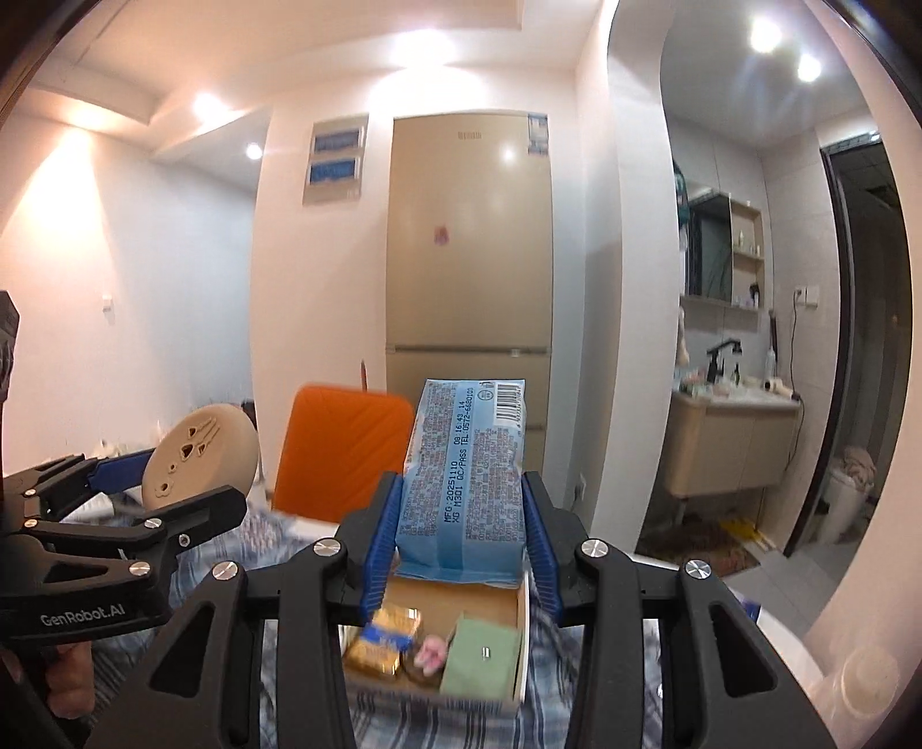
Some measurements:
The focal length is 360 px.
Prompt: Suppose the lens is sharp at the distance of the light blue tissue pack. Is the green wallet blurry from being in front of the focus or behind the focus? Return JSON.
Response: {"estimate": "behind the focus"}

Prompt: If a depth cutoff kept only the closer of the green wallet and the light blue tissue pack, would the green wallet be kept? Return JSON.
Response: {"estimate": "no"}

